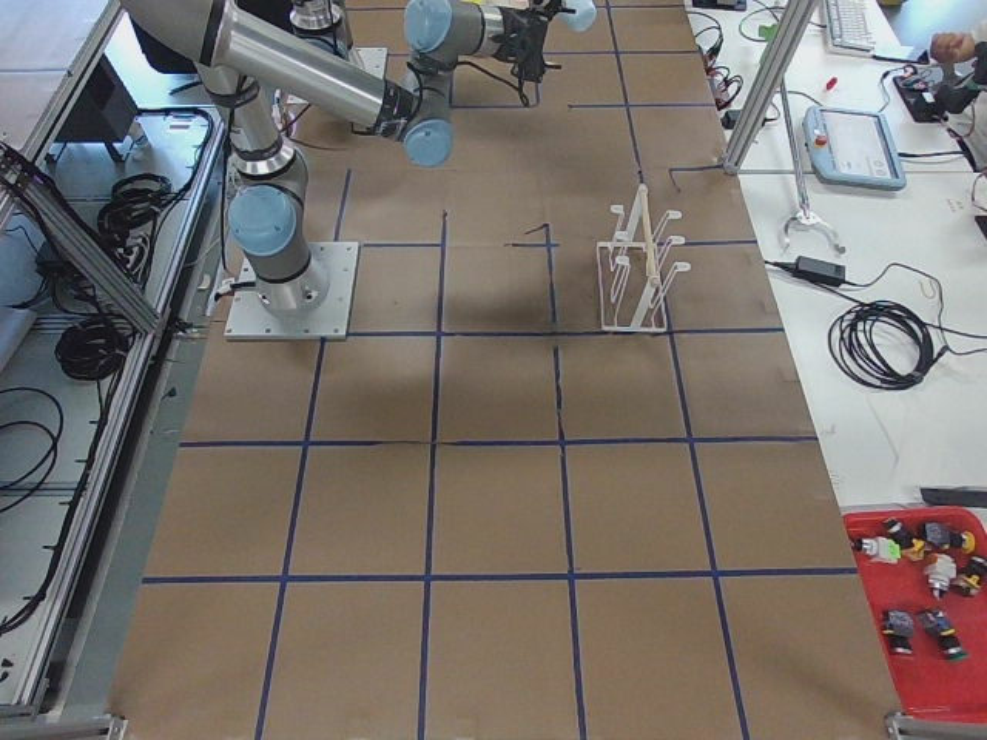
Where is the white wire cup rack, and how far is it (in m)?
(629, 298), 1.202 m
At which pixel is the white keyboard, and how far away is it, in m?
(847, 31), 1.767 m
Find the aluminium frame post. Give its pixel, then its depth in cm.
(794, 30), 109.9 cm
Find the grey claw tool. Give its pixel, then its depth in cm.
(804, 218), 140.9 cm
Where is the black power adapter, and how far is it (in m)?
(813, 267), 1.330 m
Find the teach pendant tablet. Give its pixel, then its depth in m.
(845, 147), 1.517 m
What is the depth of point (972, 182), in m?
1.472
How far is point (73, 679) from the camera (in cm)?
159.0
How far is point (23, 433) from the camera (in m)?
1.781
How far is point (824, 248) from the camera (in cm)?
138.2
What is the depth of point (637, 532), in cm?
97.8
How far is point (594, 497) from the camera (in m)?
1.008
